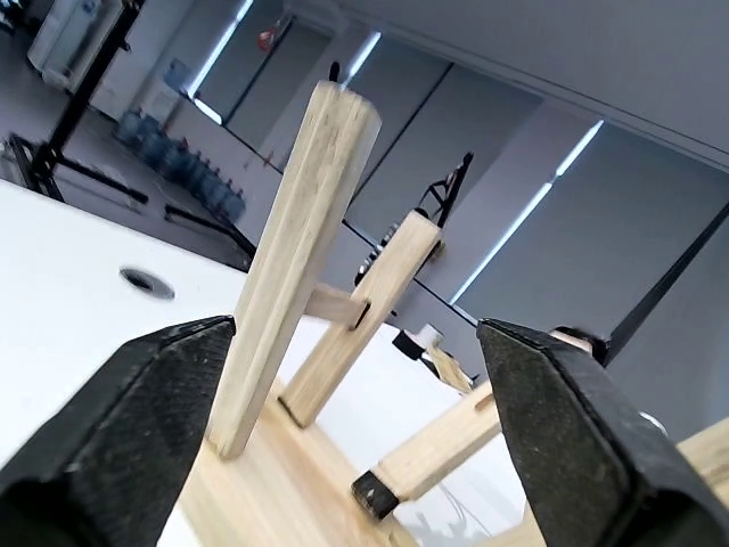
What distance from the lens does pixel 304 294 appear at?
19.4 cm

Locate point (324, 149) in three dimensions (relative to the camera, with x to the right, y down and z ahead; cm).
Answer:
(-2.0, -7.3, 17.0)

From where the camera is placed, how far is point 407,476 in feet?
0.86

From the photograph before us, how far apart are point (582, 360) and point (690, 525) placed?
30 mm

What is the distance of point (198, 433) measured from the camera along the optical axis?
0.265ft

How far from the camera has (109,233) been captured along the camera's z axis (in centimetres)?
40.9

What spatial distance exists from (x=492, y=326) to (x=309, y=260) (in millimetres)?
115

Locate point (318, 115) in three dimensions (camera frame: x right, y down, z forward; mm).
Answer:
(-22, -89, 168)

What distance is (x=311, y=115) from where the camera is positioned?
17.0 centimetres

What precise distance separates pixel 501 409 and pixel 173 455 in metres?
0.07

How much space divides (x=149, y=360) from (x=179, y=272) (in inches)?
17.16

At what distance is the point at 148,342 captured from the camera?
69mm

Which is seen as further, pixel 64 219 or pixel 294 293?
pixel 64 219

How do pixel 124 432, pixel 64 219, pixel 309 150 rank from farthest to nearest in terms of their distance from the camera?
pixel 64 219
pixel 309 150
pixel 124 432

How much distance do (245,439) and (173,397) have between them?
16.7 cm

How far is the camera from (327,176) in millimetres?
171

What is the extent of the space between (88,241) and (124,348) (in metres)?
0.40

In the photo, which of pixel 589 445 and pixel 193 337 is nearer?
pixel 589 445

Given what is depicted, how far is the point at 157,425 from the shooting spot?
0.07 metres

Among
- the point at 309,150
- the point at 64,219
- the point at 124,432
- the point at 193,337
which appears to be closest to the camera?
the point at 124,432

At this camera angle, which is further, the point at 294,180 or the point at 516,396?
the point at 294,180

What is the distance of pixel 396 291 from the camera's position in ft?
0.96

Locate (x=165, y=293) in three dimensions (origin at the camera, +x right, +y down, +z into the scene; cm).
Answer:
(-22.1, -0.6, 38.5)
